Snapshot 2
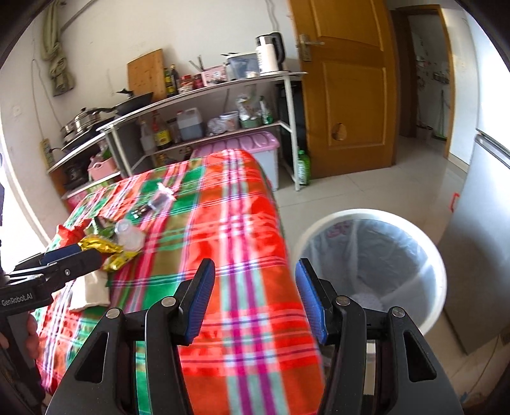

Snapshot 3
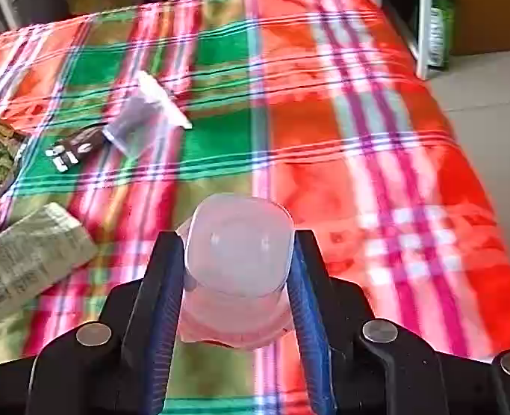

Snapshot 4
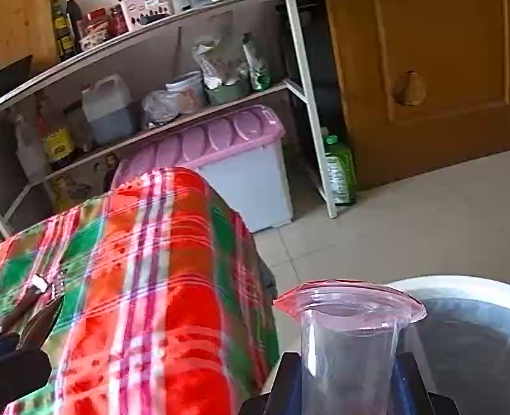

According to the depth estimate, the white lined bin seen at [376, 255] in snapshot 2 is 32.5 cm from the camera.
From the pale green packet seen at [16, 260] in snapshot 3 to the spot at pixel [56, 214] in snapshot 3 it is 3.8 cm.
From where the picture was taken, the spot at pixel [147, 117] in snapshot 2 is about 108.1 cm away.
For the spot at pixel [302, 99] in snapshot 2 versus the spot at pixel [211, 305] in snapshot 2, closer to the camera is the spot at pixel [211, 305] in snapshot 2.
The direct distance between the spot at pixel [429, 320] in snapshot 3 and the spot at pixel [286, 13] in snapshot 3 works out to 28.5 cm.
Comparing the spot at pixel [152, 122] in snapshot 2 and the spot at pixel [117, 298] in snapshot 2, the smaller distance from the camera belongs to the spot at pixel [117, 298] in snapshot 2.
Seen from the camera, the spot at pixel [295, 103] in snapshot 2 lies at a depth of 109.8 cm.
